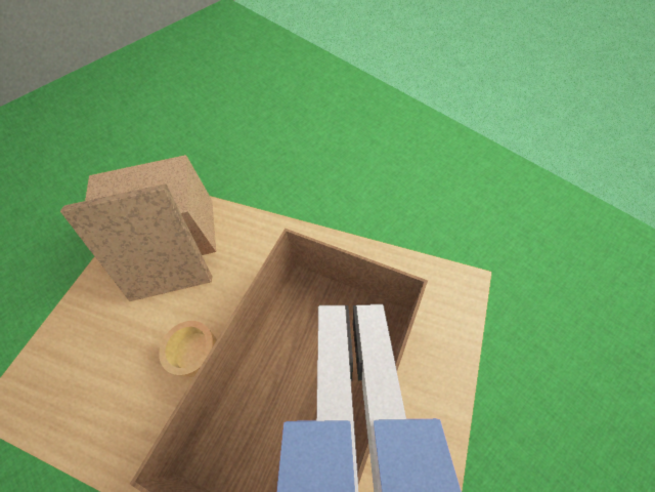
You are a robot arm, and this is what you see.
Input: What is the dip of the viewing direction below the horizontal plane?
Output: 60°.
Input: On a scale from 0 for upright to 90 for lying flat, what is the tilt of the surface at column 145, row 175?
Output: 90°.
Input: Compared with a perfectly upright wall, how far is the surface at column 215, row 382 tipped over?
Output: 0°.
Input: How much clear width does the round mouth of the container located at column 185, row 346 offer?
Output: 0.03m.
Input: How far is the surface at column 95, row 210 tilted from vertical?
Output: 21°.
